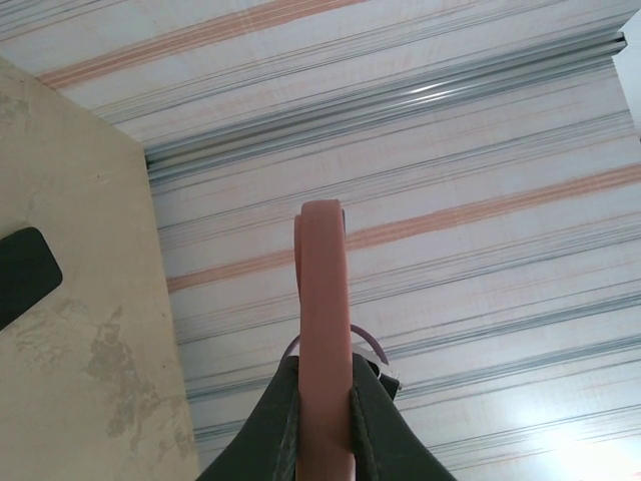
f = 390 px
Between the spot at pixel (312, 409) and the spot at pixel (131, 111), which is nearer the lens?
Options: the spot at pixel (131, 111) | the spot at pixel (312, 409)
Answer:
the spot at pixel (312, 409)
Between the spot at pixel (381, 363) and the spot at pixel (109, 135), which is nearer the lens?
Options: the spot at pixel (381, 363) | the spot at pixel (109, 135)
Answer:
the spot at pixel (381, 363)
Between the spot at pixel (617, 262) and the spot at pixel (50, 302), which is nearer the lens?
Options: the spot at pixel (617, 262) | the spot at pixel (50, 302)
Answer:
the spot at pixel (50, 302)
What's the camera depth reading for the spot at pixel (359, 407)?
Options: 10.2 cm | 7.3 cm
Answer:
7.3 cm
